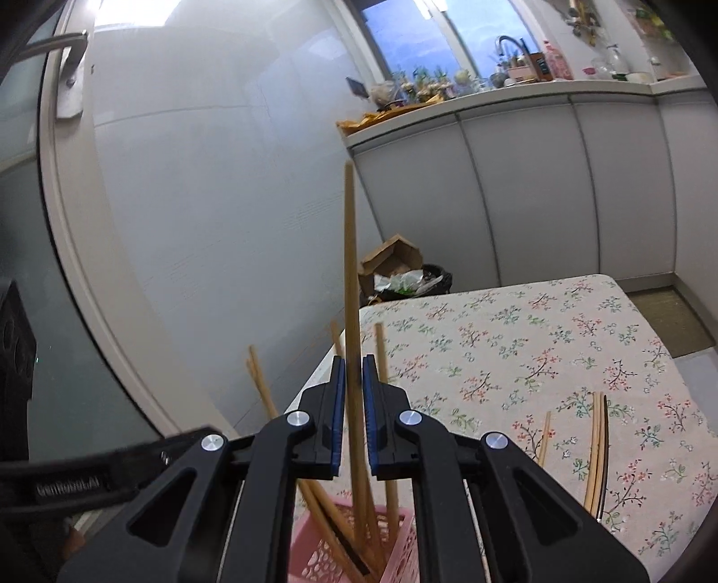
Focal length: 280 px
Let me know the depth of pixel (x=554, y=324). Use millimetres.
About 355 millimeters.
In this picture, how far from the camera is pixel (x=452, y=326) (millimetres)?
It's roughly 464 millimeters from the lens.
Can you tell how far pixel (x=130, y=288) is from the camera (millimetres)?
Close to 222 millimeters.
